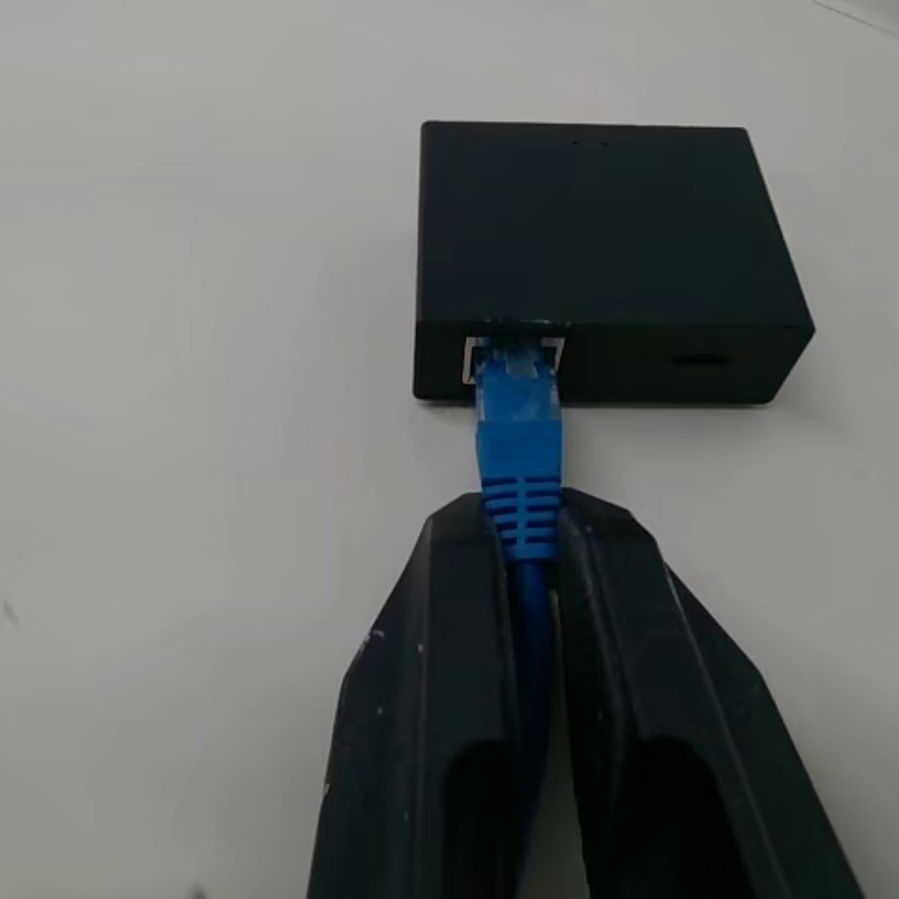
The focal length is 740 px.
width of the small black box? Measure in centimetres. Tell me briefly.
=> About 5.3 cm, judging by the image.
So how far away from us is the small black box in this picture? Measure in centimetres. Tell me briefly.
=> Roughly 10.3 cm.
